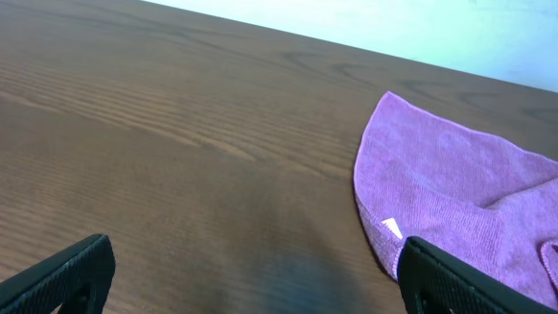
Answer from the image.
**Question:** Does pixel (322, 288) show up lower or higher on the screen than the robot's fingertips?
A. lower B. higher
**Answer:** A

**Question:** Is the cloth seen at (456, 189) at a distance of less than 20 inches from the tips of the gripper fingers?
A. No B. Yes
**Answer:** B

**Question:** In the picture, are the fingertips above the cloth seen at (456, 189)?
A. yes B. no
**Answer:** B

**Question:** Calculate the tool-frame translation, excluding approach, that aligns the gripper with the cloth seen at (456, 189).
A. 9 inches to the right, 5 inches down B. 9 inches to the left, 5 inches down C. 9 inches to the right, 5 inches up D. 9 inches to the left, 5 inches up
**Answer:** A

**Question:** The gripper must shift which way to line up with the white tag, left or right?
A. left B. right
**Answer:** B

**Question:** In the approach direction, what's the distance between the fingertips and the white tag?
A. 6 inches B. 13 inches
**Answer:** A

